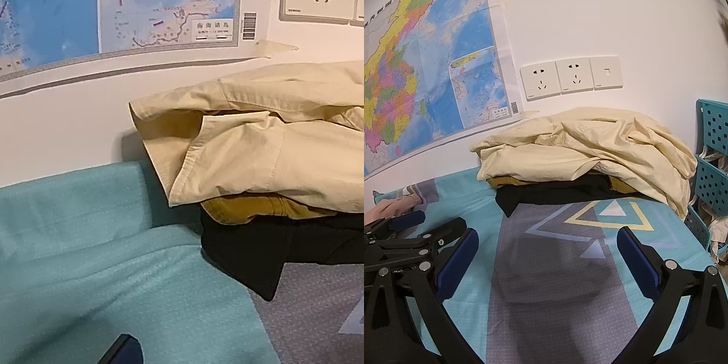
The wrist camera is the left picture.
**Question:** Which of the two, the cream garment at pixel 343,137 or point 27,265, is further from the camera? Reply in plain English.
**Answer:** Point 27,265, it's more distant.

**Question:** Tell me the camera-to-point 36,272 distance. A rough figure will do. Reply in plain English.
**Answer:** About 31 cm from the camera.

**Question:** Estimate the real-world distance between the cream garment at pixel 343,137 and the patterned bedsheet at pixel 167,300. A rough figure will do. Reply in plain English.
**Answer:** Somewhere around 19 cm.

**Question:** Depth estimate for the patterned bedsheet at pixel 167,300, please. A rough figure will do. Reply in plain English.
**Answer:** Close to 26 cm.

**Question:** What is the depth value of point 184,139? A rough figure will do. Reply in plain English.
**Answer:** It's about 32 cm away.

